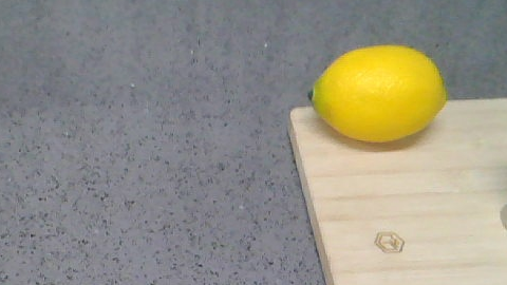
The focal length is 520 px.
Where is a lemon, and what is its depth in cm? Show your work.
Pixel: (380, 93)
Endpoints: (363, 48), (393, 139)
Apparent span = √((393 - 363)² + (139 - 48)²) = 96 px
Actual span ≈ 6.4 cm
Distance = focal length × actual span / apparent span = 520 × 6.4 / 96 = 34.7 cm
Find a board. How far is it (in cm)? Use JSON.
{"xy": [427, 272], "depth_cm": 30.8}
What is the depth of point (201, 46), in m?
0.500
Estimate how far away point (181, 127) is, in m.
0.424
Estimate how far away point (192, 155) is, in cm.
40.2
